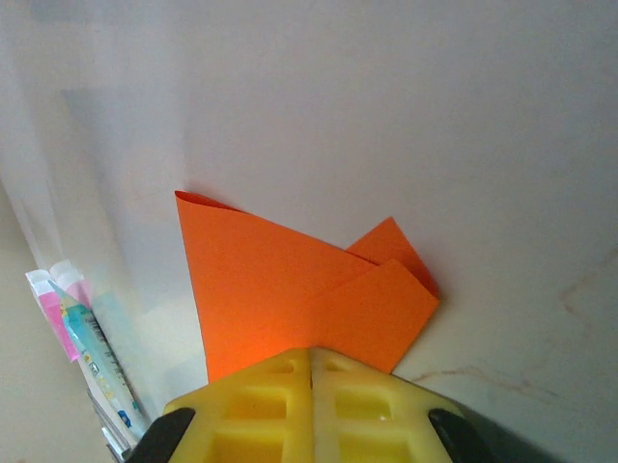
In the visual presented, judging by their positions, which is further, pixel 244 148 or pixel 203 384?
pixel 203 384

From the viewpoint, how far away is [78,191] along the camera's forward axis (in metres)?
0.219

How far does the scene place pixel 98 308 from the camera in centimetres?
30.3

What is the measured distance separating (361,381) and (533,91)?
0.184ft

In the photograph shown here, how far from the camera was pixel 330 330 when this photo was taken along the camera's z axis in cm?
8.3

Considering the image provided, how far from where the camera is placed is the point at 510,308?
0.054 metres

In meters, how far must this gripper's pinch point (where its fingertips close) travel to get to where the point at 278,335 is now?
0.012

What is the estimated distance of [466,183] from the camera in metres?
0.052

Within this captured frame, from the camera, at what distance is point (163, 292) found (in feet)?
0.541

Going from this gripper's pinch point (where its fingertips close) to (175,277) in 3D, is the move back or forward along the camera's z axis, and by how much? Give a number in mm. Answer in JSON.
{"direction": "forward", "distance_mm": 53}

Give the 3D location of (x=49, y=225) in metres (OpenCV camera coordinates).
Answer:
(-0.238, -0.006, 0.347)

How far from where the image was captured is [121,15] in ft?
0.361

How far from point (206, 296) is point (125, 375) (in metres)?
0.238

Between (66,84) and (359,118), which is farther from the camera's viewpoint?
(66,84)

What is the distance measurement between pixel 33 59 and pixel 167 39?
0.153 metres

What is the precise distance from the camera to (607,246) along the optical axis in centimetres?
4.3

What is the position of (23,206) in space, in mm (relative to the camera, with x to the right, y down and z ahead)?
(-337, -29, 447)

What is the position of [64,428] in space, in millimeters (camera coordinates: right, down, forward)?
(-399, 324, 616)

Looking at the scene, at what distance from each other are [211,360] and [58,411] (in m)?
0.646

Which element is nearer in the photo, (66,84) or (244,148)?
(244,148)

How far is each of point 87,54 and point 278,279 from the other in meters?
0.118

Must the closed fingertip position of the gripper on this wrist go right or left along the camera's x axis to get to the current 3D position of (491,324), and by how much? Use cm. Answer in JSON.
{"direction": "right", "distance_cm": 2.6}

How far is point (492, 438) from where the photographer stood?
6.3 cm

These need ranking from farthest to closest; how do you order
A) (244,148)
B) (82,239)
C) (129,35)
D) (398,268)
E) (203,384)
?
(82,239) > (203,384) > (129,35) > (244,148) > (398,268)

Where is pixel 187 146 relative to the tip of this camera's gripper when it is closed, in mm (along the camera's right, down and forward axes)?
(-35, -58, 12)

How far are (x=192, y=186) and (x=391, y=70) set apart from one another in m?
0.074

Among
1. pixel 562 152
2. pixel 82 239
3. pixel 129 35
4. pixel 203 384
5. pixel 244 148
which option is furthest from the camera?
pixel 82 239
